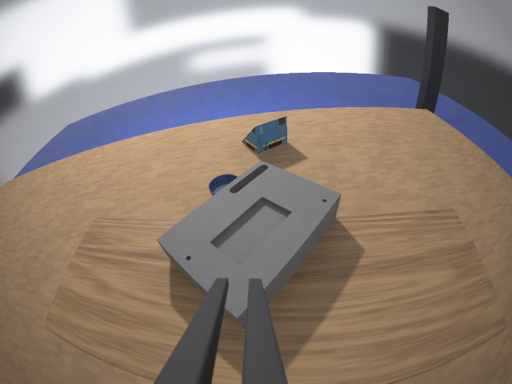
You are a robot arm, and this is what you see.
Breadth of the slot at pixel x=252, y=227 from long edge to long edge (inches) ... 2
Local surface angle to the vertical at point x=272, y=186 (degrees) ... 90
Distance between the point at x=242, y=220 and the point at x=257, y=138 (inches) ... 8
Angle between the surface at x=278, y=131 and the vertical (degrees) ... 0
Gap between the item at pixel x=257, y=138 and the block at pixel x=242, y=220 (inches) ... 4
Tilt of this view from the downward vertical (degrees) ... 49
